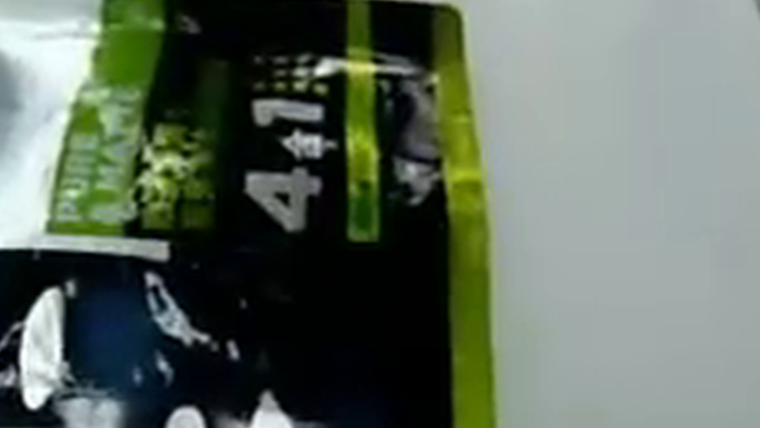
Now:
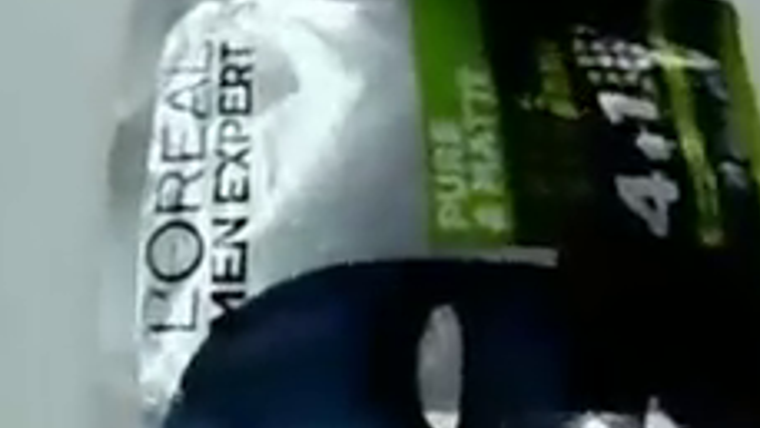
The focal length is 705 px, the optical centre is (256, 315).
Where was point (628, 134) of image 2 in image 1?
[276, 135]
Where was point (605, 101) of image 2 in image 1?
[260, 106]
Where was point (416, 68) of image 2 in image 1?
[78, 88]
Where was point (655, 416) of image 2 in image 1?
[267, 411]
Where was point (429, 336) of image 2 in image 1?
[35, 317]
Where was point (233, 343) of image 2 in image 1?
out of view
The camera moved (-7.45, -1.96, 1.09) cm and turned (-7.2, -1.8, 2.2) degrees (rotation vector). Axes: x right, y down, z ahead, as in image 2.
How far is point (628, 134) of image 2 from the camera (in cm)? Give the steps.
In image 1: (276, 135)
Lens distortion: too large to triangulate
Estimated depth ≈ 13.7 cm
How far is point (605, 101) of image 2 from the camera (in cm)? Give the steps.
In image 1: (260, 106)
Lens distortion: too large to triangulate
Estimated depth ≈ 13.9 cm
